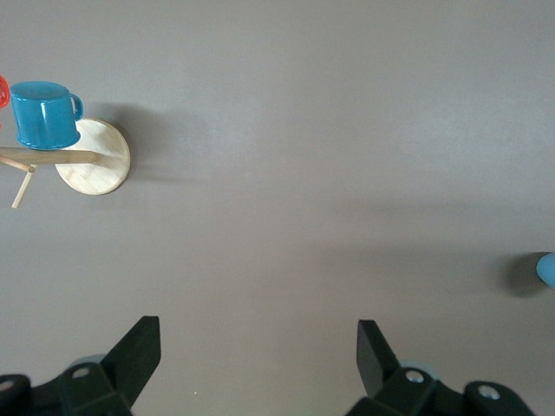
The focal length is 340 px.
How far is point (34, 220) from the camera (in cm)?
61.1
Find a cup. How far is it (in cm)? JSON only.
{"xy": [47, 110], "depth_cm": 42.5}
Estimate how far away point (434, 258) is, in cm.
60.2
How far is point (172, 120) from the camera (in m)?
0.577
